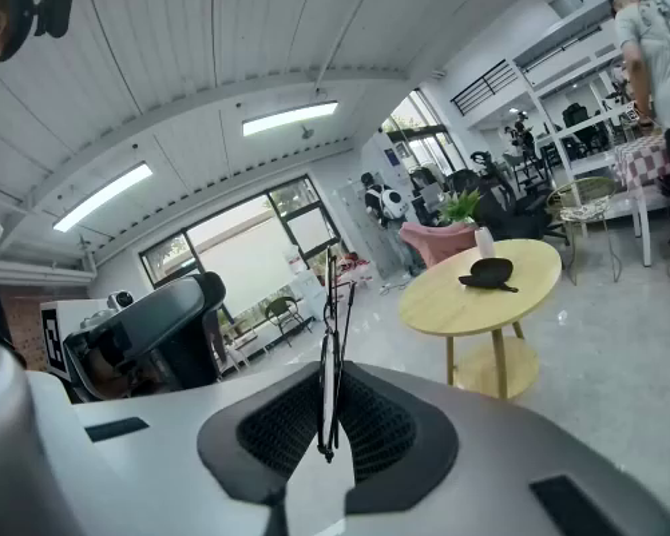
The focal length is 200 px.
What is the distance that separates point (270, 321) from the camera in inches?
120.36

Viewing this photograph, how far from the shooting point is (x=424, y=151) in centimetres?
537.2

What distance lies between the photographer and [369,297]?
3062 mm

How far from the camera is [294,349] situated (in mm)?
2744

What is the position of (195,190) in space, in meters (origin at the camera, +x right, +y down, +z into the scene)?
(-2.255, -1.253, 2.770)

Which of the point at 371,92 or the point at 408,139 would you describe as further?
the point at 408,139

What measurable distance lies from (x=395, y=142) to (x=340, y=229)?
323.0 cm

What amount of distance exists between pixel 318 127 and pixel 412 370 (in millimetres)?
3623

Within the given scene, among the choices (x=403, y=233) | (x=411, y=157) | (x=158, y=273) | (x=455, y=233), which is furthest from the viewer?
(x=411, y=157)

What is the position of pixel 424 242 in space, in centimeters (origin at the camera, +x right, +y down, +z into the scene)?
(84.6, -23.7, 181.4)

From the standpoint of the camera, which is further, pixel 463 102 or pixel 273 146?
pixel 463 102

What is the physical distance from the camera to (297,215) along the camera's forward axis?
151.84 inches

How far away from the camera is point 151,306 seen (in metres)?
0.10

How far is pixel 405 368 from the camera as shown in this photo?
54.56 inches

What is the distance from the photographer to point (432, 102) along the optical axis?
568.7cm

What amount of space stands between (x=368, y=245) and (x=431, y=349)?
2351 millimetres

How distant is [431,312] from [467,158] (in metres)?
7.92

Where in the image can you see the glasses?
(329, 337)
